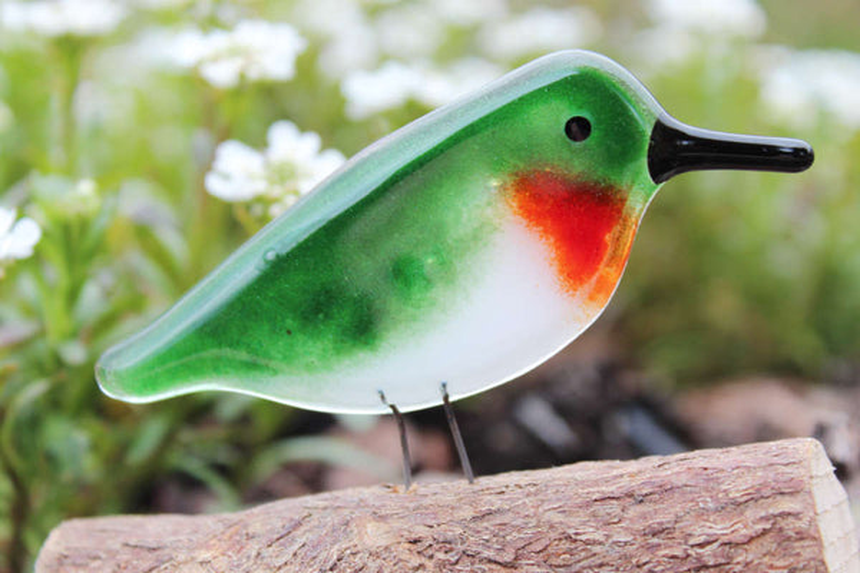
real length of the bird silhouette shape near (440, 251)? In cm, please. No need to be exact.
=> 13
Which is nearest the camera out of the bird silhouette shape near (440, 251) and the white flower near (412, 85)?
=> bird silhouette shape
